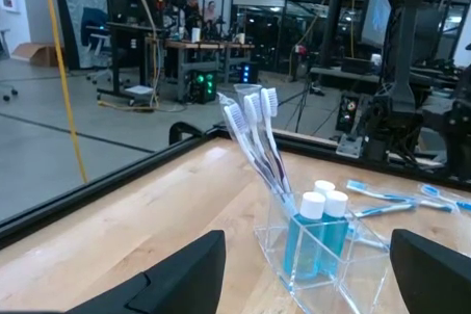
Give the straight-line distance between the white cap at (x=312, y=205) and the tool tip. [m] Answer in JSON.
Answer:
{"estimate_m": 0.228}
